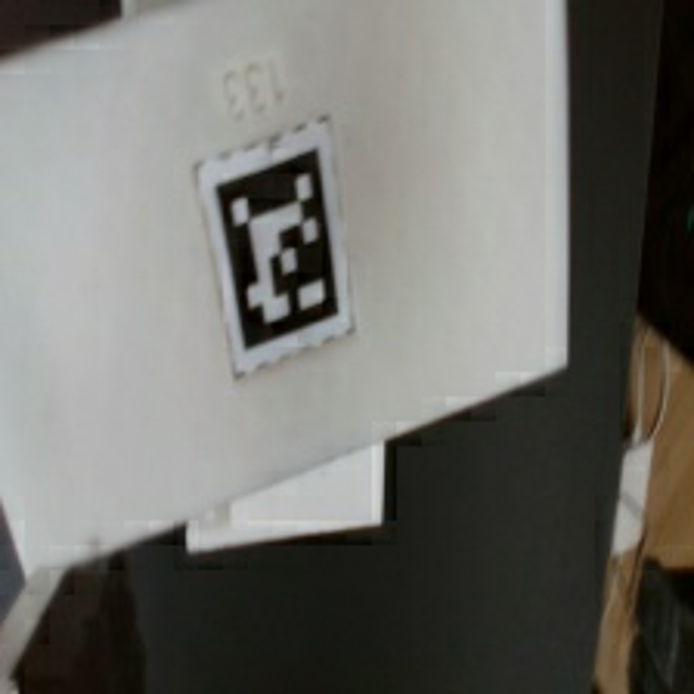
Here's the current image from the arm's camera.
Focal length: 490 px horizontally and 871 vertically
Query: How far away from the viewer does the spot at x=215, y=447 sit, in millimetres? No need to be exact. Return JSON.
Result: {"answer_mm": 102}
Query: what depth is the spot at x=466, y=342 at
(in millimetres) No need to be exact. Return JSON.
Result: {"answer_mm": 107}
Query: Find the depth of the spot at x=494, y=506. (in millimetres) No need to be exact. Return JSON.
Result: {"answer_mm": 330}
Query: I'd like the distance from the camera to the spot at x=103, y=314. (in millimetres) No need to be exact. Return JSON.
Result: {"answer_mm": 92}
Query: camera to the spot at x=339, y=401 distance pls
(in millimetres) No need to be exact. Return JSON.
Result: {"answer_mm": 105}
